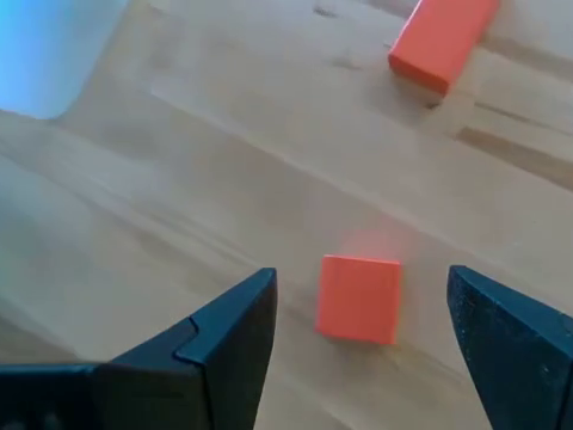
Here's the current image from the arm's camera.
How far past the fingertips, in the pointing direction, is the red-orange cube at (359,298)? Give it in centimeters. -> 3.1 centimetres.
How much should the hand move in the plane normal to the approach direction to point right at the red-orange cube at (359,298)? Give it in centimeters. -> Right 0.1 centimetres, down 2.5 centimetres.
